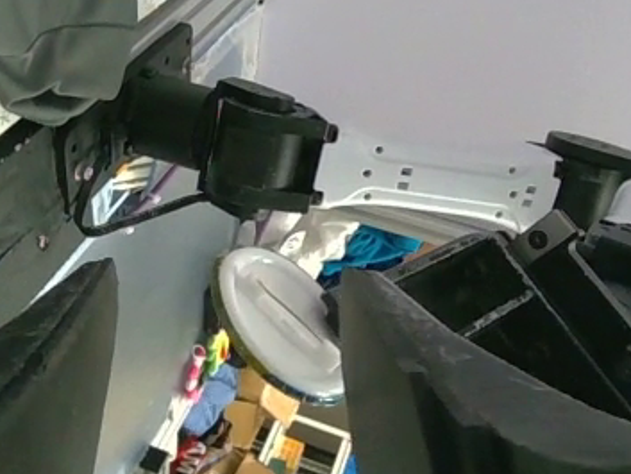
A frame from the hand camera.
Next, the distance between the point at (605,170) and the point at (145,93). Measure in mm. Number only. 339
How far away does the point at (360,9) sit from the point where this was shot, in mm? Number only. 809
i need the depth for the point at (145,93)
Measure in mm. Number only. 540
Need depth of the point at (508,199) from the camera. Measure in mm. Number only. 576
does the point at (204,423) sit further than 880 mm away from the lens
(Y/N) Y
Does the point at (210,11) lie farther from the camera than the point at (43,186)? (Y/N) Y
Measure the point at (43,186) to the point at (204,423), straight line. Measure in mm. Number only. 1163
Estimate the distance from the camera to the point at (605,170). Measure in mm. Number only. 578
